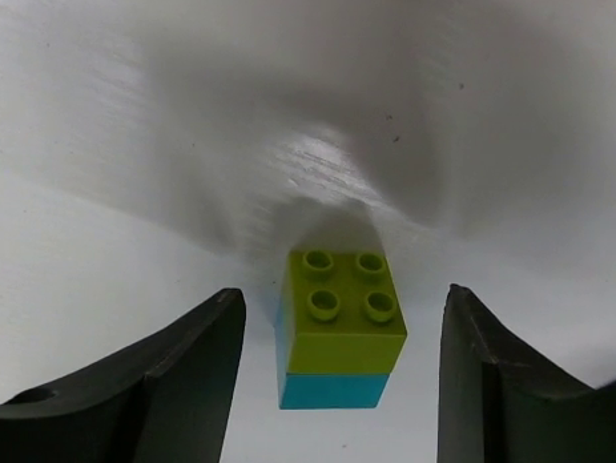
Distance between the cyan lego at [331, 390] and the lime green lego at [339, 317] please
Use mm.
~28 mm
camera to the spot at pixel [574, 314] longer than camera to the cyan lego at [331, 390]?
yep
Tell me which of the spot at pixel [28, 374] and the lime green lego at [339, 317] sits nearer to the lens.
the lime green lego at [339, 317]
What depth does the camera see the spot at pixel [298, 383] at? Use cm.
~15.2 cm
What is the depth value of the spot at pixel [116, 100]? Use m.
~0.125 m
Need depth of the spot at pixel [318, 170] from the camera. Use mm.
~142 mm
